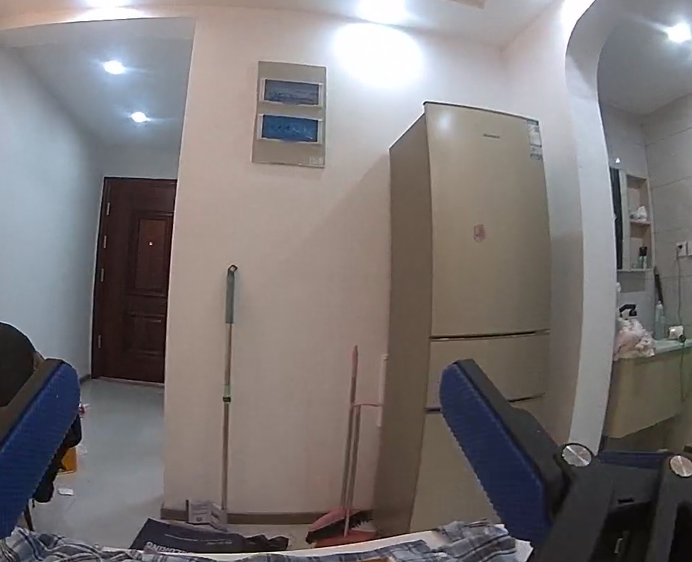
- the point at (525, 37) / the point at (197, 494) distance (m): 2.78
- the point at (511, 545) camera distance (m): 0.49
- distance camera to the point at (525, 37) (m): 1.94
- the point at (18, 270) or the point at (402, 531) nearer camera: point at (402, 531)
- viewer distance to the point at (197, 494) (m): 1.69
- the point at (243, 164) range from camera (m): 1.80
- straight-line distance the point at (243, 164) to the point at (402, 531) (m): 1.67
- the point at (57, 6) distance from viewpoint (m): 1.53
